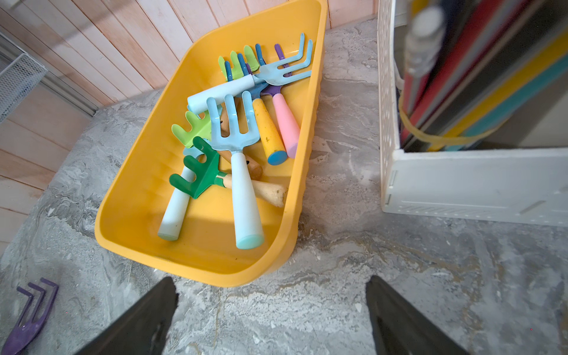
Suppose someone pokes the yellow storage box at (x=197, y=269) so it slides right in the picture; does it go toward the centre or away from the centre of the frame?
a. toward the centre
b. away from the centre
a
Tapping the yellow storage box at (x=197, y=269) on its right edge sends it which way, away from the centre or toward the centre of the image?
a. away from the centre
b. toward the centre
a
